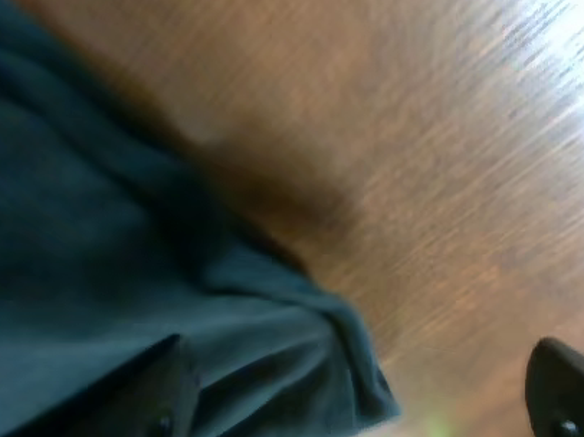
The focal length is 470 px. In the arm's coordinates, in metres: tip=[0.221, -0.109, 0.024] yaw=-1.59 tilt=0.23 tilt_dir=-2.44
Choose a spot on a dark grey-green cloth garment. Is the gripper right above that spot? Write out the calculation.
Dark grey-green cloth garment: pixel (78, 255)
Spot straight below the gripper: (338, 239)
Error right in the picture ≈ -0.062 m
Error up in the picture ≈ 0.007 m, after correcting for the viewing angle (in raw pixels, the point is below the landing spot)
Picture right, in the arm's axes = (cos(yaw), sin(yaw)) = (cos(-1.59), sin(-1.59)) = (-0.019, -1.000)
Picture up, in the arm's axes = (-sin(yaw), cos(yaw)) = (1.000, -0.019)
Move = error right * picture right + error up * picture up = -0.062 * (-0.019, -1.000) + 0.007 * (1.000, -0.019) = (0.008, 0.062) m
New position = tip + move = (0.221, -0.109) + (0.008, 0.062) = (0.229, -0.047) m
Length of the move = sqrt(0.008^2 + 0.062^2) = 0.063 m
Lined up (within 0.02 m)? 0.063 >= 0.02, so no
